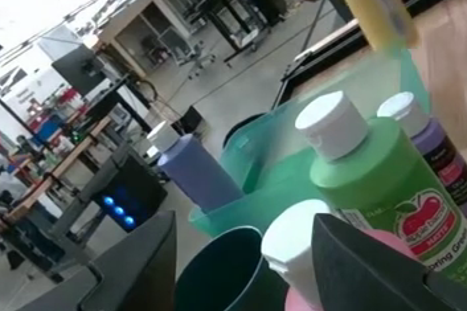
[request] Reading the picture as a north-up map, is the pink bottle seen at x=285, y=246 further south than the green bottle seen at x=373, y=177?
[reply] yes
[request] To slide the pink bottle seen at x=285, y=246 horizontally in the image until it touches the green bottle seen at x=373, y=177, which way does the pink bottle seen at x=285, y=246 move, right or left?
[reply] right
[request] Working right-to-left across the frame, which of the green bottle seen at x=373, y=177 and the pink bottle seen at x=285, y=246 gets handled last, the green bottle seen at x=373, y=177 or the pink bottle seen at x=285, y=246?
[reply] the pink bottle
